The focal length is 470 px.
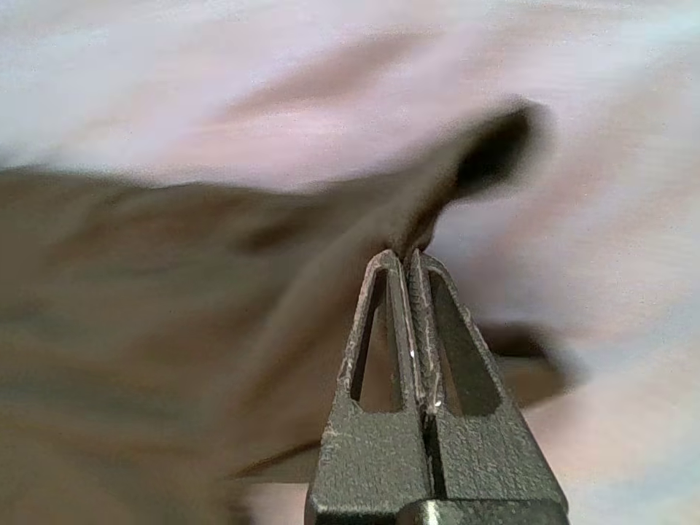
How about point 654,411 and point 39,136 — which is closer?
point 654,411

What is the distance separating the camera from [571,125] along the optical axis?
15.9 centimetres

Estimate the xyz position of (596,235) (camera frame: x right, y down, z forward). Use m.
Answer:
(0.086, -0.009, 0.159)

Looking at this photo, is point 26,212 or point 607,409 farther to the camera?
point 26,212

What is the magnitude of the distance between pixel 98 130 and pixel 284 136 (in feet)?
0.393

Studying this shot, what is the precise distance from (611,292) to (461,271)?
0.053 meters

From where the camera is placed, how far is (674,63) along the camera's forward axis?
5.61 inches

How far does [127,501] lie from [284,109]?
24.7cm

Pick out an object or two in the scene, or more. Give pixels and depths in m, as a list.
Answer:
- cloth (117,292): 0.259 m

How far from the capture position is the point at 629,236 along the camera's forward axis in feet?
0.504

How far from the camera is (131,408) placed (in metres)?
0.267

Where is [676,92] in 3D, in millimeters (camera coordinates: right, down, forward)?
(104, -54, 143)

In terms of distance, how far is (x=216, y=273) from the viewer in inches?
9.05

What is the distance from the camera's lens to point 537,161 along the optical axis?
168 mm

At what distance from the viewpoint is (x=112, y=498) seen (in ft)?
0.942

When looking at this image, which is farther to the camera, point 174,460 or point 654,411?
point 174,460

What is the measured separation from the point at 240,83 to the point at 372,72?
0.066m

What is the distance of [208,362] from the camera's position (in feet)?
0.777
